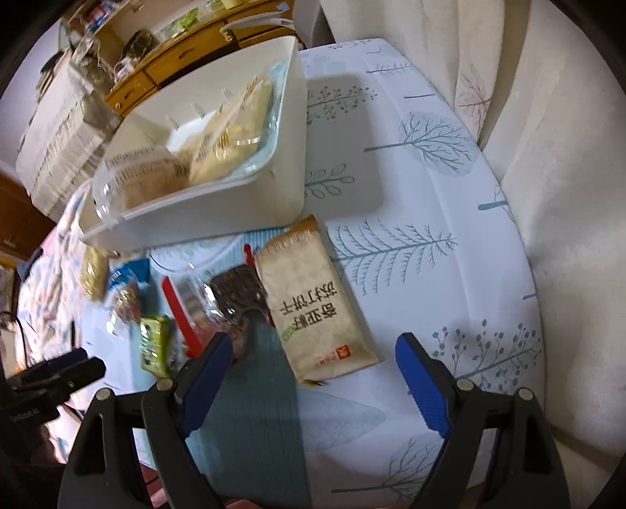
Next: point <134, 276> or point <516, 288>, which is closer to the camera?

point <516, 288>

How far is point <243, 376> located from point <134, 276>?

about 18.6 centimetres

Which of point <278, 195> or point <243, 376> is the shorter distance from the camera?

point <278, 195>

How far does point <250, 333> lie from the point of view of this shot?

about 20.0 centimetres

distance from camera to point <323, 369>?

about 16.6 centimetres

